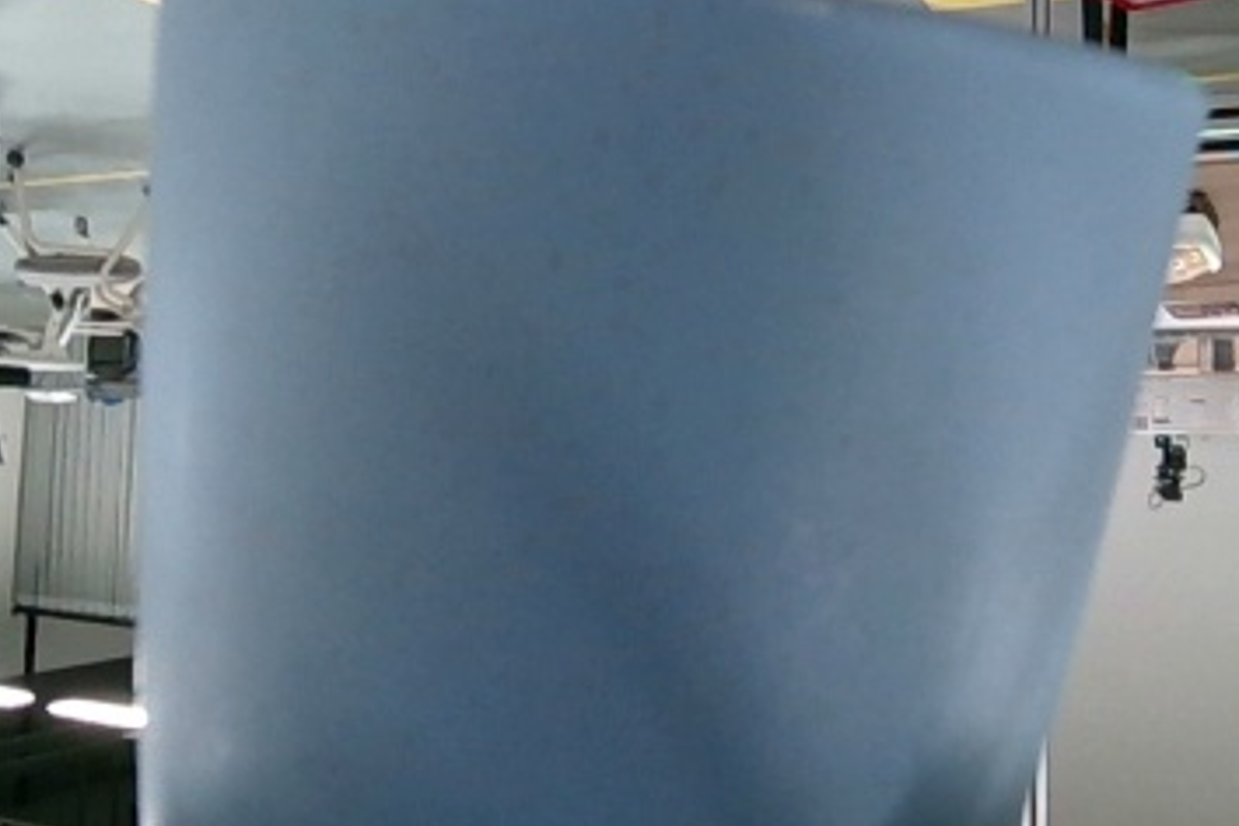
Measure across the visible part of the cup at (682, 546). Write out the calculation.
Real size: about 6.9 cm
Edge pixels: (140, 524), (1091, 563)
Size in pixels = sqrt((1091 - 140)^2 + (563 - 524)^2) = 952 px
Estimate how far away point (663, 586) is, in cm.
8.4
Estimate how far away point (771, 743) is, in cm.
8.9
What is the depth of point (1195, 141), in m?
0.094
